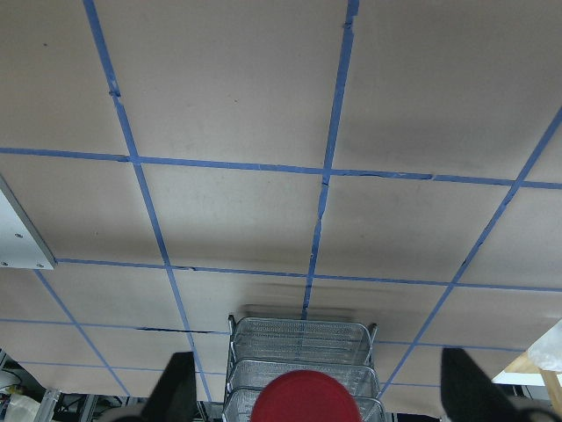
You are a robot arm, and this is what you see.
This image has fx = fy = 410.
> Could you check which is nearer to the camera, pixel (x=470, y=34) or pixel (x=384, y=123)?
pixel (x=470, y=34)
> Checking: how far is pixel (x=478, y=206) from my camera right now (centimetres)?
53.9 cm
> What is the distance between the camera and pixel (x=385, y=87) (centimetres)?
41.7 cm
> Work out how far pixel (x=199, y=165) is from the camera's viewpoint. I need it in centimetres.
50.9 cm
